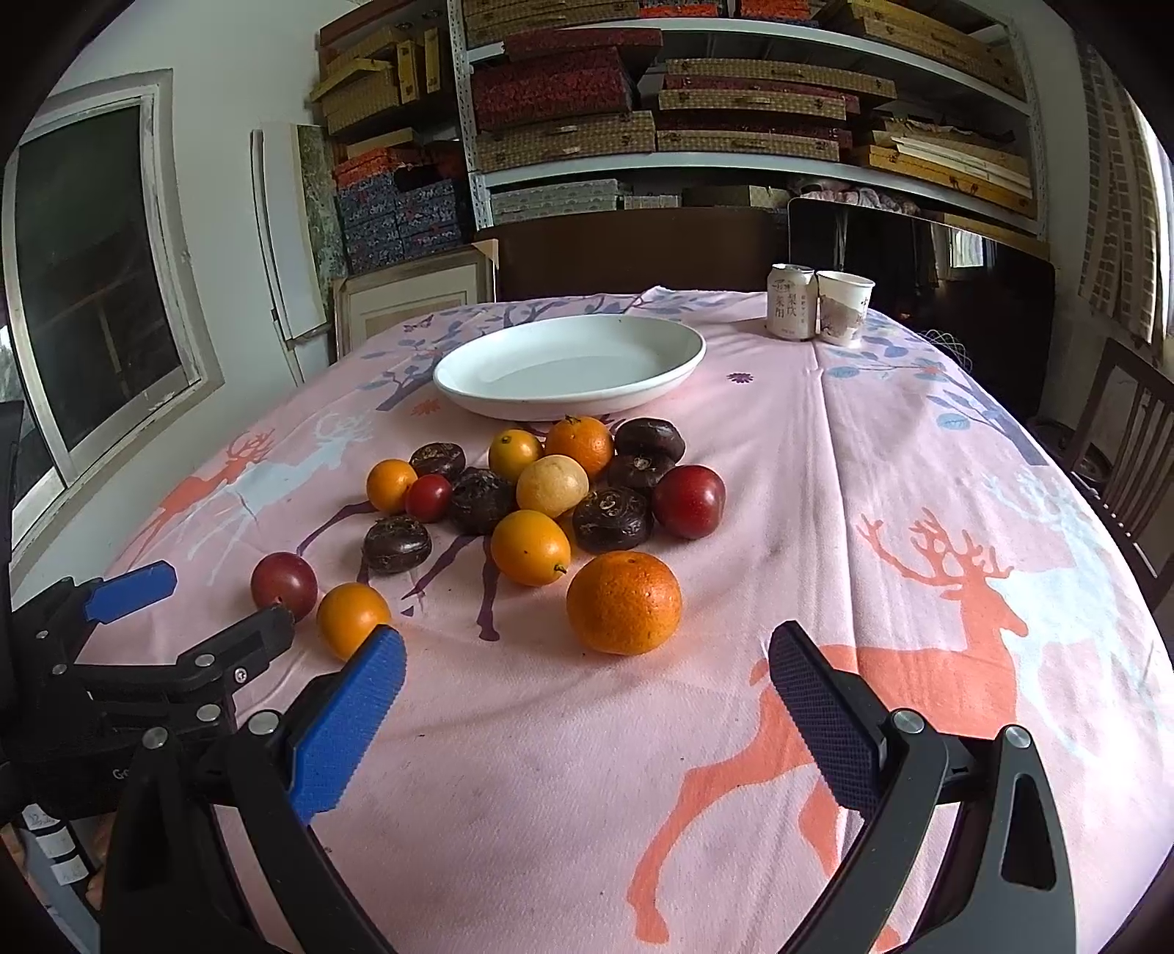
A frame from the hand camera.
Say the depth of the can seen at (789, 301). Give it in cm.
Around 46.3 cm.
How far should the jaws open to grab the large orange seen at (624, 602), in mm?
Around 46 mm.
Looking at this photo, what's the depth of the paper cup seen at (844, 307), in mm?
Around 430 mm.
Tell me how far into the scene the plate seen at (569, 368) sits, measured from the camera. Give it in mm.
Around 444 mm.
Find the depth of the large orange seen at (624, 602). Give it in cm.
Around 16.4 cm.
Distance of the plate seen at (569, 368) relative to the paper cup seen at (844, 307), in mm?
Around 329 mm.
